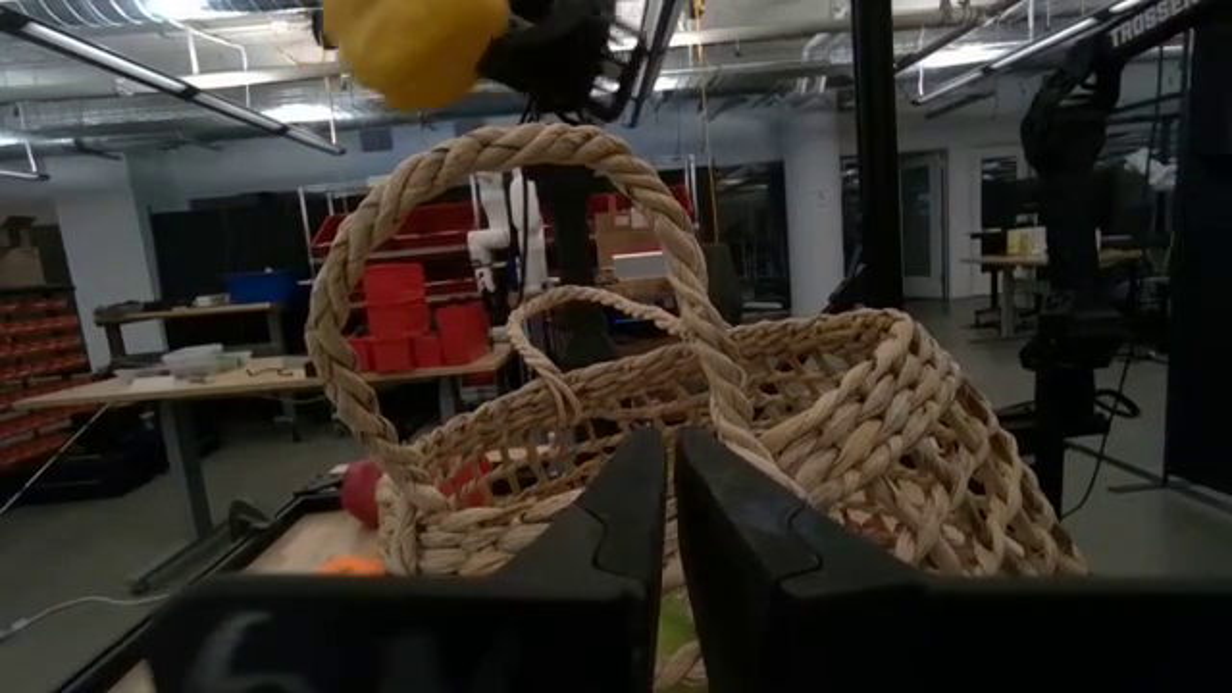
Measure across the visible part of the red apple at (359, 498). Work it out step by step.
Physical span ≈ 6.6 cm
Endpoints: (359, 520), (361, 460)
Span in pixels = sqrt((361 - 359)^2 + (520 - 460)^2) = 60 px
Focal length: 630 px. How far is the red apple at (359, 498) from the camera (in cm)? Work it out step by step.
Depth = focal length * physical span / span in pixels = 630 * 6.6 / 60 = 69.3 cm
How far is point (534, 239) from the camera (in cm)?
220.3
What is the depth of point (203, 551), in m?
2.571
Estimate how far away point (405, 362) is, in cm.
211.2
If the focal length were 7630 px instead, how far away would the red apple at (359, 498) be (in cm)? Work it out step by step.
Depth = focal length * physical span / span in pixels = 7630 * 6.6 / 60 = 839.3 cm
